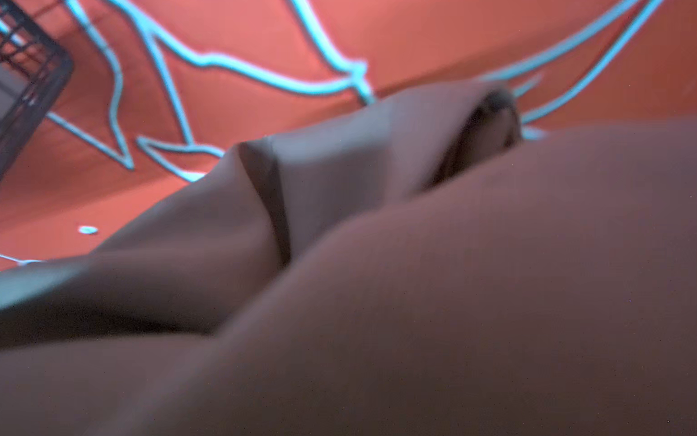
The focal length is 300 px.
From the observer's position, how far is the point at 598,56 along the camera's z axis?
0.704ft

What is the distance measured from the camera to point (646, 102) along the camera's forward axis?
0.808ft

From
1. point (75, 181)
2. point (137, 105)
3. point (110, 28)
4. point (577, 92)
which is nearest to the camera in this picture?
point (110, 28)

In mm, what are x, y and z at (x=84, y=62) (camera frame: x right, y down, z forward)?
(-177, -97, 177)

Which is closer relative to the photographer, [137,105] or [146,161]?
[137,105]

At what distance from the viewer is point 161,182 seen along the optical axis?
10.63 inches

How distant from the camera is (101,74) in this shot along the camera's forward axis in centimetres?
18.5

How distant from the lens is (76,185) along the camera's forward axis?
0.895ft

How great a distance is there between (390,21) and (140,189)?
267 mm

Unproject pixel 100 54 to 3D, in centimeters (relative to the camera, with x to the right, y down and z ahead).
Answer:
(-16.3, -10.0, 17.4)

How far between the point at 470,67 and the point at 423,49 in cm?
3.7

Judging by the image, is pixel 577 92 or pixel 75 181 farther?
pixel 75 181

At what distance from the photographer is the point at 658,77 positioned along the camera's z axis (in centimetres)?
23.1

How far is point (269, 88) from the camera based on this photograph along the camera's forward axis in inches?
8.14

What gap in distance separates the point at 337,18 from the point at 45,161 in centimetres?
28.7

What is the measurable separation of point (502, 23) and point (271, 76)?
14.9 cm

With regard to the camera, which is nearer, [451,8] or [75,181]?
[451,8]

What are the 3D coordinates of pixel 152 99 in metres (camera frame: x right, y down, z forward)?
(-0.145, -0.082, 0.203)

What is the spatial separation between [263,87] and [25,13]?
0.470 feet

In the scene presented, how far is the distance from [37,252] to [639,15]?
62.6cm

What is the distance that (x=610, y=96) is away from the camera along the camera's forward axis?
0.240 m

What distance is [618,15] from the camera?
0.640ft

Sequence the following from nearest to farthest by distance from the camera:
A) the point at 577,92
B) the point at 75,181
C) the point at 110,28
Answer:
the point at 110,28 → the point at 577,92 → the point at 75,181
